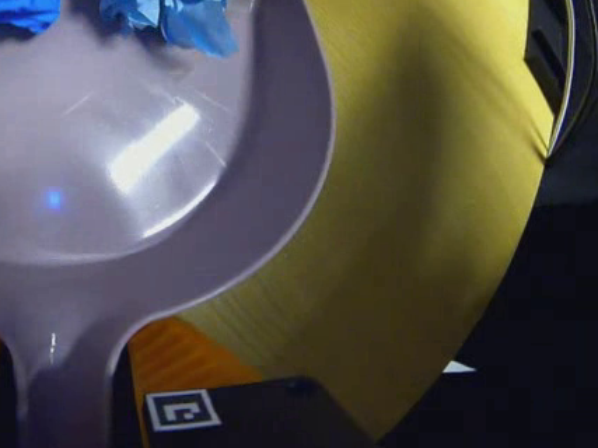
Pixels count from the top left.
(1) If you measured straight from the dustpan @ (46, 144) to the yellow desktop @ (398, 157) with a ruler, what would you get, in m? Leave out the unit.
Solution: 0.178
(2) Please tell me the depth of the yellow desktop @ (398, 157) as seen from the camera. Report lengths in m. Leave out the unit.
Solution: 0.240
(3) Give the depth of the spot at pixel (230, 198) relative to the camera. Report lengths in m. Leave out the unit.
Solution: 0.160
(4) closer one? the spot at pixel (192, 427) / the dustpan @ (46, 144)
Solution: spot at pixel (192, 427)
